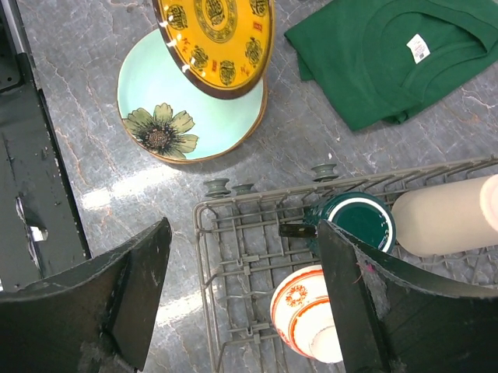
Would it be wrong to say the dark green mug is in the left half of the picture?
Yes
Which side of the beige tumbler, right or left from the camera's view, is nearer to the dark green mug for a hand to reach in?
Left
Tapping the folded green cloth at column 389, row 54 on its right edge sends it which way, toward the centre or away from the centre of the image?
Toward the centre
